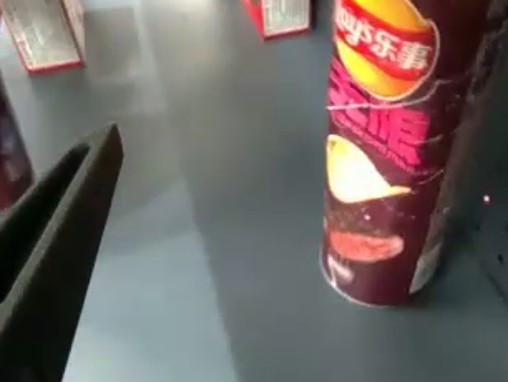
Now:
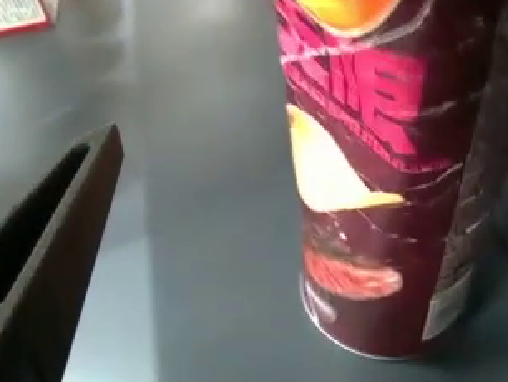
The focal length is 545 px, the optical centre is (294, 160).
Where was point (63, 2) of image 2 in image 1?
[87, 44]
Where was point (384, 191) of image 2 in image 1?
[399, 186]
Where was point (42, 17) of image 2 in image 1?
[76, 58]
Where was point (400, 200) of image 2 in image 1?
[409, 191]
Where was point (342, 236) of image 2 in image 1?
[366, 217]
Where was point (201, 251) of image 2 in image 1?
[240, 241]
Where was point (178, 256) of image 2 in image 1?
[222, 246]
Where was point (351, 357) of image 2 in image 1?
[358, 309]
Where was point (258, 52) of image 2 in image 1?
[261, 89]
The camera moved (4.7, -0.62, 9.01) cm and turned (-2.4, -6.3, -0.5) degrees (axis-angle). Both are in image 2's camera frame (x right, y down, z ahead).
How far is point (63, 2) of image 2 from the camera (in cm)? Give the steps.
In image 1: (87, 44)
Lens distortion: small
Corrected for the turn = (87, 44) rotated by (2.4, 6.3, 0.5) degrees = (153, 23)
Disparity in x = 153 − 63 = 90 px
Pixels from centre = 153 − 294 = -141 px
Depth = (focal length × move right − pixels from centre × move ahead) / disparity = (545 × 4.7 − (-141) × 9.01) / 90 = (2561.5 − (-1270.41)) / 90 = 3831.91 / 90 = 42.6 cm
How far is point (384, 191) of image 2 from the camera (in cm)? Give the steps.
In image 1: (399, 186)
Lens distortion: small
Corrected for the turn = (399, 186) rotated by (2.4, 6.3, 0.5) degrees = (462, 165)
Disparity in x = 462 − 384 = 78 px
Pixels from centre = 462 − 294 = 168 px
Depth = (focal length × move right − pixels from centre × move ahead) / disparity = (545 × 4.7 − 168 × 9.01) / 78 = (2561.5 − 1513.68) / 78 = 1047.82 / 78 = 13.4 cm
